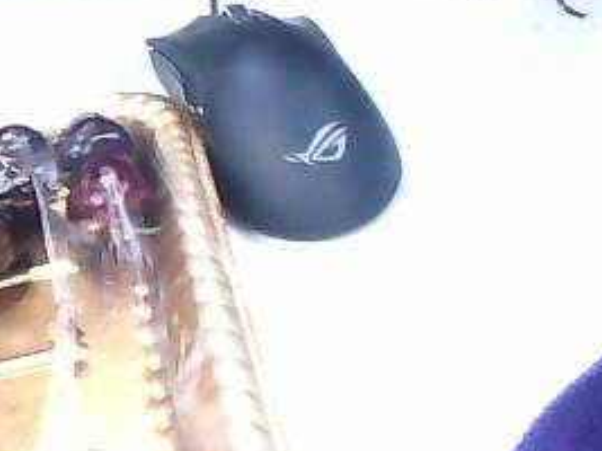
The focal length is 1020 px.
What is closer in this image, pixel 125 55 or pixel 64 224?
pixel 64 224

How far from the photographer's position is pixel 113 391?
27.4cm

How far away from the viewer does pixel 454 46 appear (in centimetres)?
40.5

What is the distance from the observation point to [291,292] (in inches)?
12.00

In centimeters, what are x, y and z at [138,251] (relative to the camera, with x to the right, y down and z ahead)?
(-4.8, 0.8, 29.9)

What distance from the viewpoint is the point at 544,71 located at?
1.267ft

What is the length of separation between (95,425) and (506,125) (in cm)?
18.0

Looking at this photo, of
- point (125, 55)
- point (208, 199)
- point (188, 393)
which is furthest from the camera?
point (125, 55)

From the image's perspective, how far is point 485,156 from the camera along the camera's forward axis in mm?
348

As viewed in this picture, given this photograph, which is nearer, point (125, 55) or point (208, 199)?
point (208, 199)

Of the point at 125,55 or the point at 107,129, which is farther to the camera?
the point at 125,55

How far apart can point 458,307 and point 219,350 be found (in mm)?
77

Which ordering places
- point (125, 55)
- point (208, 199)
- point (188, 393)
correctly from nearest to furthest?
point (188, 393), point (208, 199), point (125, 55)

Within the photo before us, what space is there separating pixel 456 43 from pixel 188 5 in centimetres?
11.9

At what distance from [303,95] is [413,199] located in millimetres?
49

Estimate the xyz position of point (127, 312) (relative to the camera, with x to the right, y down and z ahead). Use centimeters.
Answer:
(-4.9, 2.5, 29.2)

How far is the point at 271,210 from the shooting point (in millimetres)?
318

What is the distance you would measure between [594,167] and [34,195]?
0.18 metres

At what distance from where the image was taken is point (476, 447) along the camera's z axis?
0.26 meters

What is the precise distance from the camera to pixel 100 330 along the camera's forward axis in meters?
0.29

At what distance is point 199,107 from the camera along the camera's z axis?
33.5 centimetres

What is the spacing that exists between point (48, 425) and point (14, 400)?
0.01 m

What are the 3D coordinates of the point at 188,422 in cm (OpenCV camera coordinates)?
(-2.8, 4.9, 25.7)
